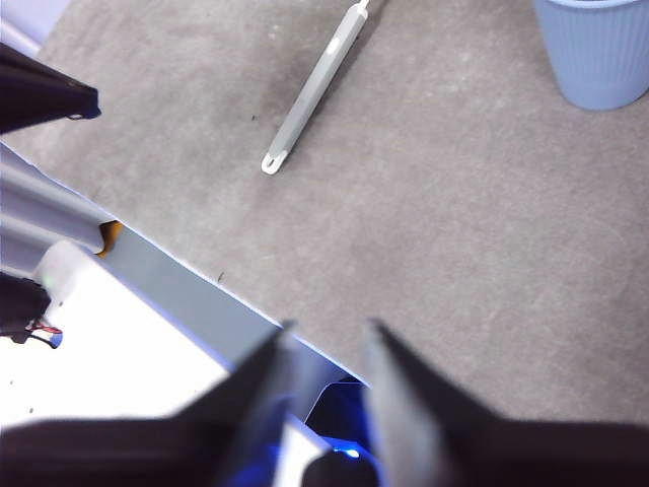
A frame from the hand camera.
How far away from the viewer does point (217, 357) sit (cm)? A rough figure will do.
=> 37
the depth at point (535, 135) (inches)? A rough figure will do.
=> 12
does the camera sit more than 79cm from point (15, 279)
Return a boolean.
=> False
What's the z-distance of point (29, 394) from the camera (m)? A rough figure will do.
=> 0.45
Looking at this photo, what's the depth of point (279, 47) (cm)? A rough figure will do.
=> 45
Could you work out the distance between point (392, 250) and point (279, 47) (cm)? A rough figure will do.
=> 25
